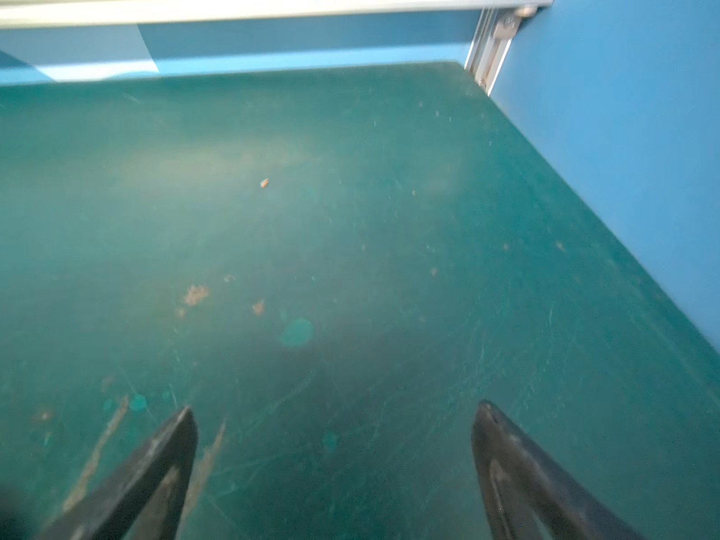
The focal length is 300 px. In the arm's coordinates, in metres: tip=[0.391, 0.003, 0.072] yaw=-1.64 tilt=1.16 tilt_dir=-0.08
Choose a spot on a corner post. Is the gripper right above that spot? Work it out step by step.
Corner post: at (489, 51)
Going straight down, the gripper lands at: (321, 454)
Offset right in the picture ≈ 0.209 m
Offset up in the picture ≈ 0.392 m
Picture right, in the arm's axes = (cos(yaw), sin(yaw)) = (cos(-1.64), sin(-1.64)) = (-0.069, -0.998)
Picture up, in the arm's axes = (-sin(yaw), cos(yaw)) = (0.998, -0.069)
Move = offset right * picture right + offset up * picture up = 0.209 * (-0.069, -0.998) + 0.392 * (0.998, -0.069) = (0.377, -0.236) m
New position = tip + move = (0.391, 0.003) + (0.377, -0.236) = (0.768, -0.233) m
Length of the move = sqrt(0.377^2 + (-0.236)^2) = 0.445 m
Lined up (within 0.02 m)? 0.445 >= 0.02, so no
